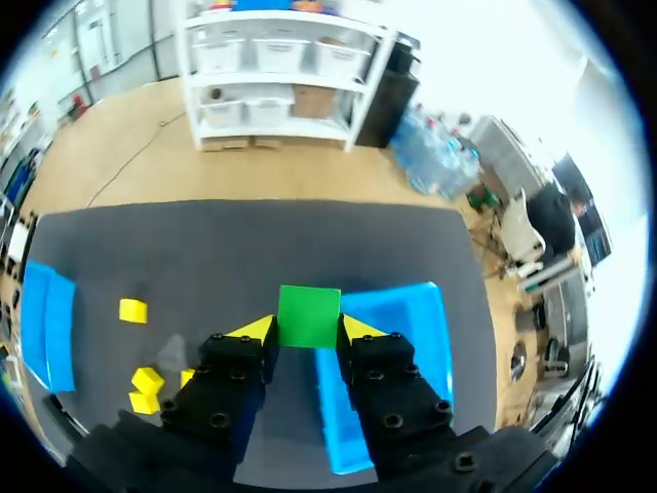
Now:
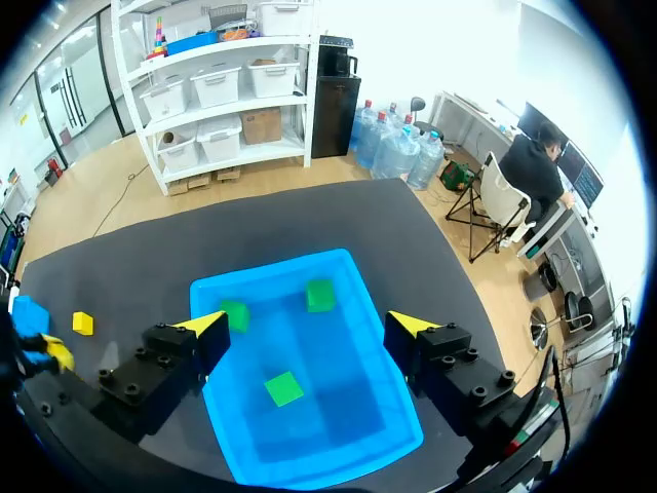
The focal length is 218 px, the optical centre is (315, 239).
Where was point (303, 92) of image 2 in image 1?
[362, 81]
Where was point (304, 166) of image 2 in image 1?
[344, 151]
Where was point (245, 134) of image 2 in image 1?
[294, 106]
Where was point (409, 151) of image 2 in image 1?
[448, 164]
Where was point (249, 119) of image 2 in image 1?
[301, 93]
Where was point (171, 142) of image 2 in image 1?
[217, 98]
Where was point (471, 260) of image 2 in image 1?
hidden
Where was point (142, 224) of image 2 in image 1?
[215, 200]
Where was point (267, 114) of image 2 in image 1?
[321, 92]
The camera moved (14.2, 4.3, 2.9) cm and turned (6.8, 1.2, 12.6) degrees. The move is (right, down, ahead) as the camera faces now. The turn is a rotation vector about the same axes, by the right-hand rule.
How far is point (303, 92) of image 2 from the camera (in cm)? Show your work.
In image 1: (362, 81)
Lens distortion: too large to triangulate
Depth by eye ~ 116.2 cm
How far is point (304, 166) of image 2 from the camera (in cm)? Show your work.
In image 1: (344, 151)
Lens distortion: too large to triangulate
Depth by eye ~ 159.0 cm
